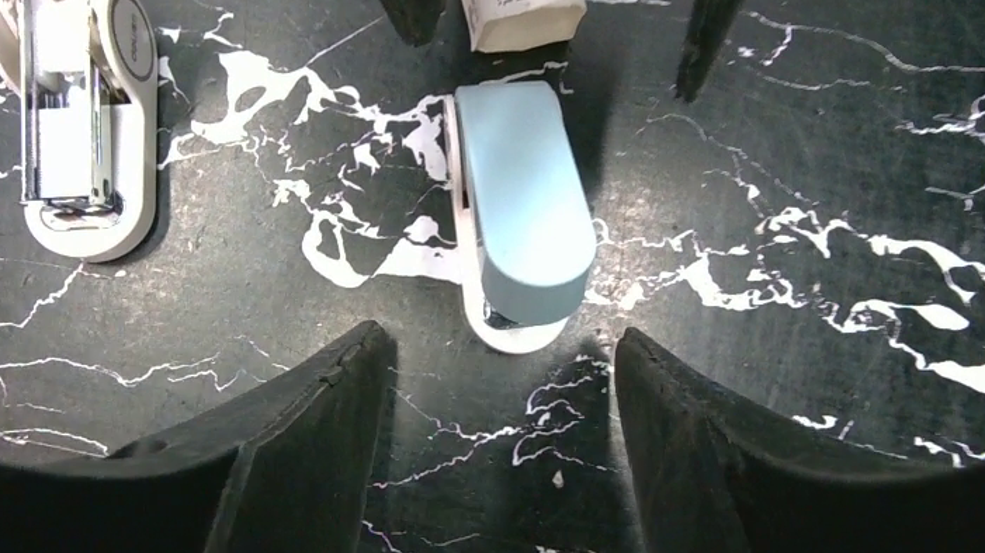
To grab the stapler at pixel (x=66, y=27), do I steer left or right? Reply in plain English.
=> The answer is left.
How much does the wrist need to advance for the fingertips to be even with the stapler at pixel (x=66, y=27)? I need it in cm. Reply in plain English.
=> 5.2 cm from the fingertips.
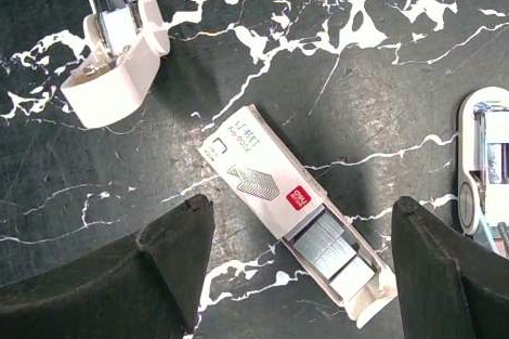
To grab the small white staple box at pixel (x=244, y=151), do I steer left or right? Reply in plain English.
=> The answer is left.
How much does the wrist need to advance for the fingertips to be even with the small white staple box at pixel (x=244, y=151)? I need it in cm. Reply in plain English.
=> 4.7 cm from the fingertips.
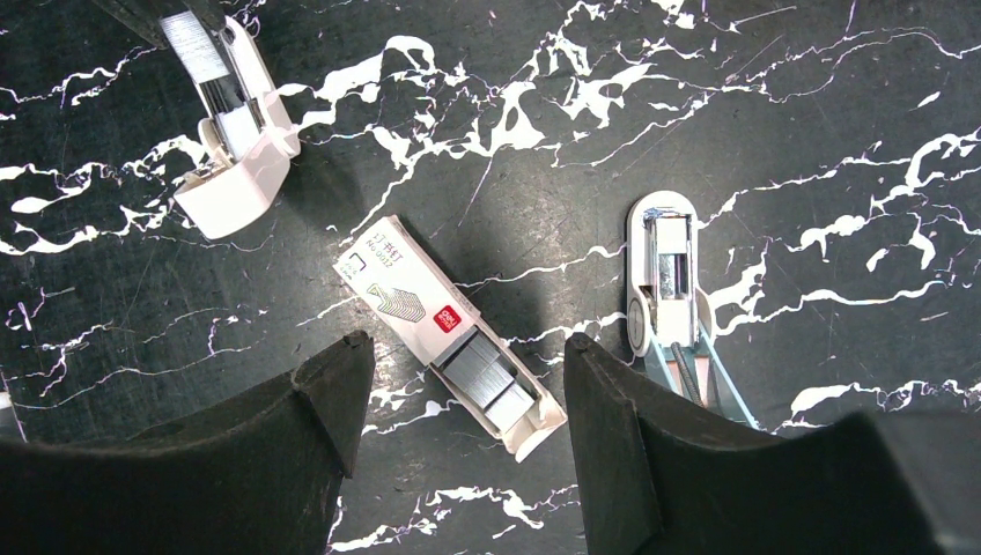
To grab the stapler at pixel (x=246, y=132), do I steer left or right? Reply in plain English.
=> The answer is left.
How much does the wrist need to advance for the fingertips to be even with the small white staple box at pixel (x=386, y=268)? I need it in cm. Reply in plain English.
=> 4.5 cm from the fingertips.
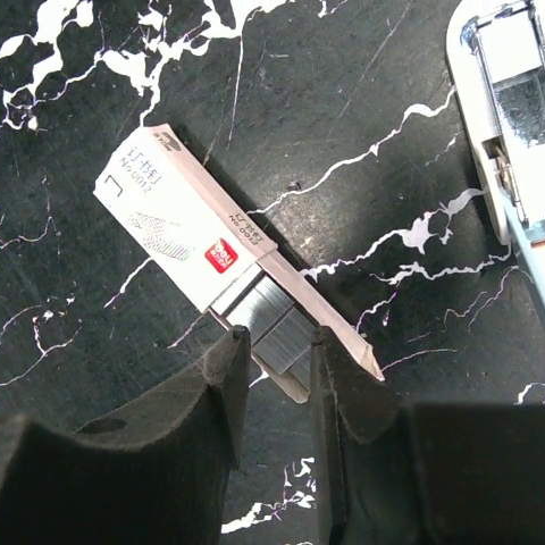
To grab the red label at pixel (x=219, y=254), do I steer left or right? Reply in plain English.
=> The answer is left.
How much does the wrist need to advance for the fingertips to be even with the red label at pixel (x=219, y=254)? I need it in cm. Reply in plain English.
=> 1.9 cm from the fingertips.
